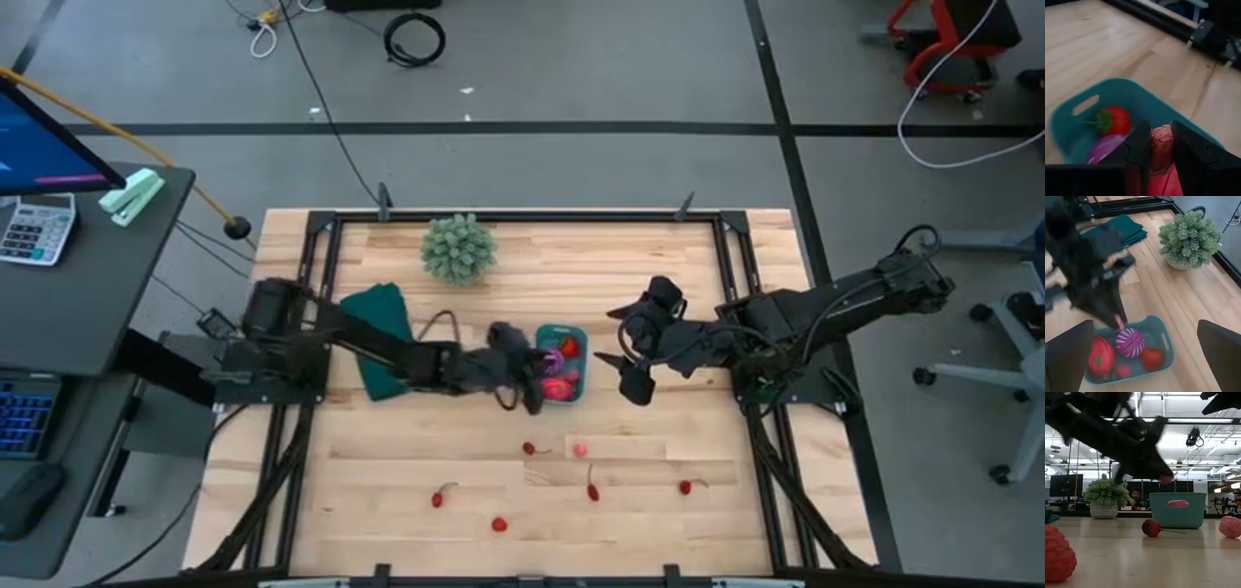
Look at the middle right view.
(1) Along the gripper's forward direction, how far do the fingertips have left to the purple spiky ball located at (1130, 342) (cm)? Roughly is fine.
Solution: Approximately 17 centimetres
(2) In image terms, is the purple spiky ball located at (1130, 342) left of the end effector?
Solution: Yes
